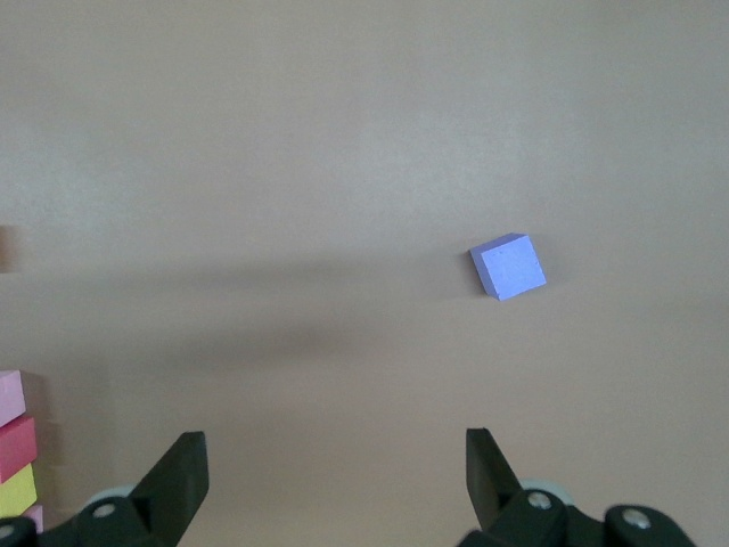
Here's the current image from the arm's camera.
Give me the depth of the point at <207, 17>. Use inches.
roughly 20.6 inches

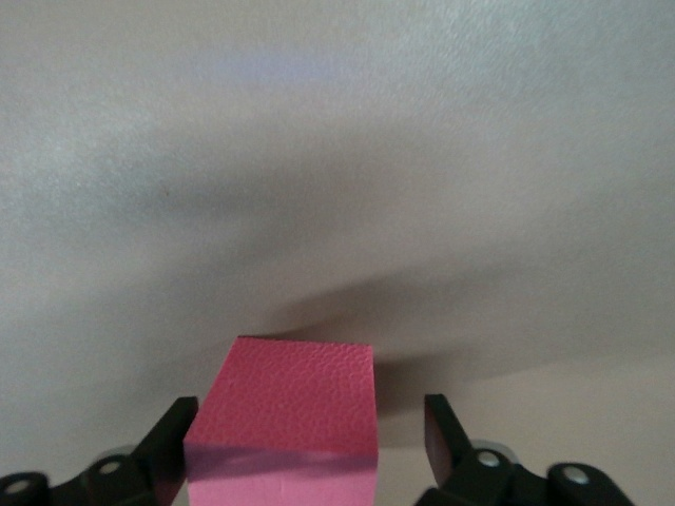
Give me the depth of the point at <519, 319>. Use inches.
roughly 6.6 inches

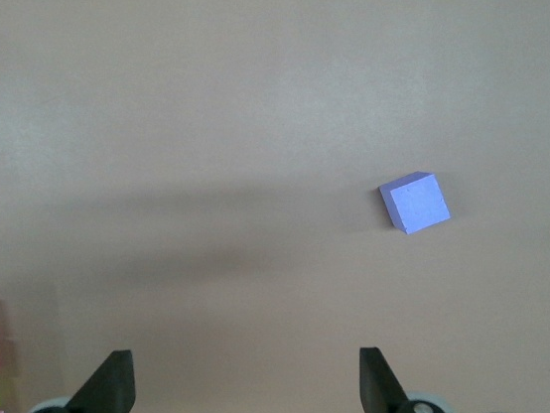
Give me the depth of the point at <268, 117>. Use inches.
roughly 20.8 inches

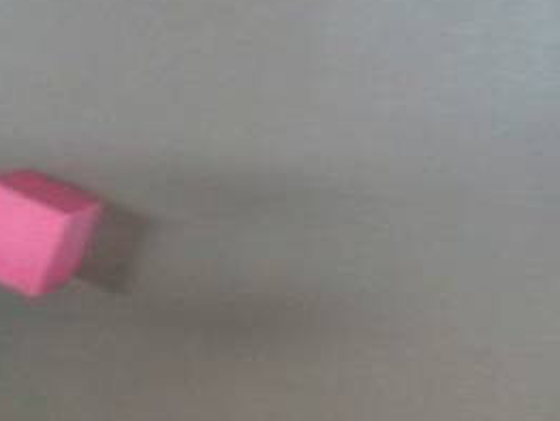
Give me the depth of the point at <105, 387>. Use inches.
roughly 24.2 inches

